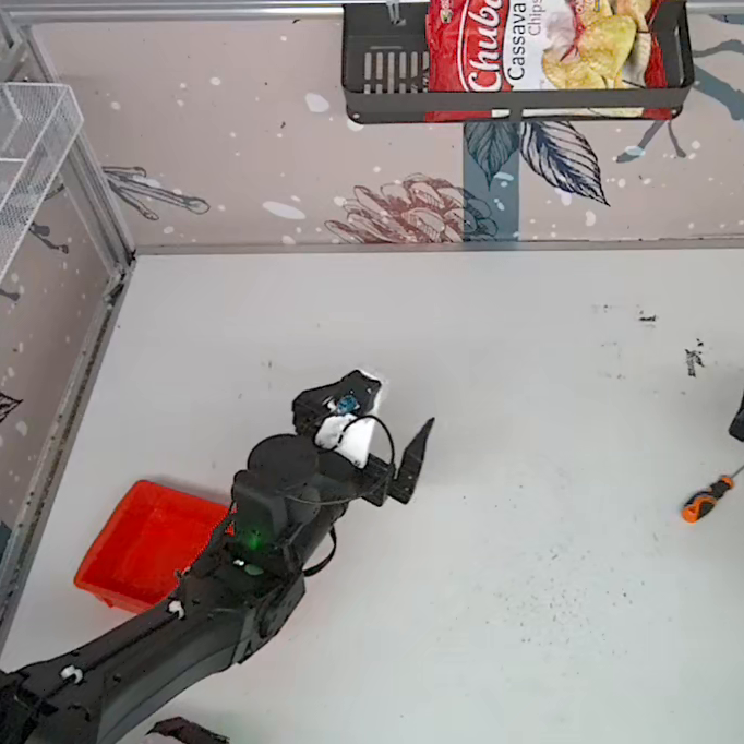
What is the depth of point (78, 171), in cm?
113.2
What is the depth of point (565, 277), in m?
1.23
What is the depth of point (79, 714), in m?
0.45
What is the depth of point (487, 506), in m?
0.96
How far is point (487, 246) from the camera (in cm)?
127.6
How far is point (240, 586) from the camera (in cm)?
62.5
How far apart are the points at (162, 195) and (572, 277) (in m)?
0.64
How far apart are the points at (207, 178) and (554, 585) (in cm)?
74.8
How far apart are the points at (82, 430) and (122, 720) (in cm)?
61.7
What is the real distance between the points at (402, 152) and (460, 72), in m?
0.27
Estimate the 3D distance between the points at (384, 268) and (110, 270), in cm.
43.6
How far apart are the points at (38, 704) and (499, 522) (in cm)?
57.7
